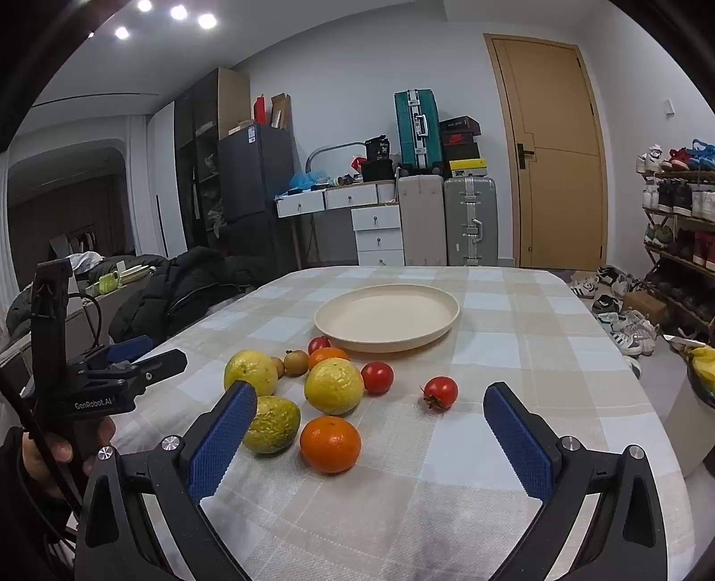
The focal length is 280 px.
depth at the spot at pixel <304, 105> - 246.4 centimeters
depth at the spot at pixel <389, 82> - 215.5 centimeters
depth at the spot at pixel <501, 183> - 242.0 centimeters
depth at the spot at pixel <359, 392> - 23.4 centimeters
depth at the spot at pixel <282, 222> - 271.2 centimeters
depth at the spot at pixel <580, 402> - 19.4 centimeters
